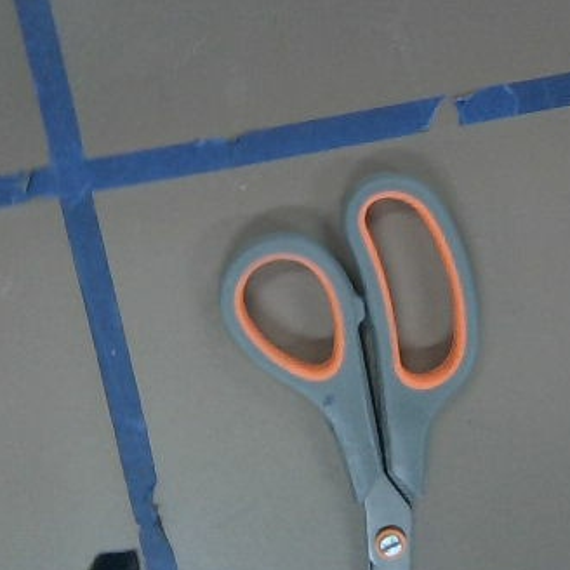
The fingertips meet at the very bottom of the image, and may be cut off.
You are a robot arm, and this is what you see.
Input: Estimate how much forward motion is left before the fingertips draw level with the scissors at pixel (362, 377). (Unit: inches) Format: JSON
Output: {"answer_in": 3.9}
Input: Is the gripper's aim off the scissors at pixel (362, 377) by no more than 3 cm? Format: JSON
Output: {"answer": true}
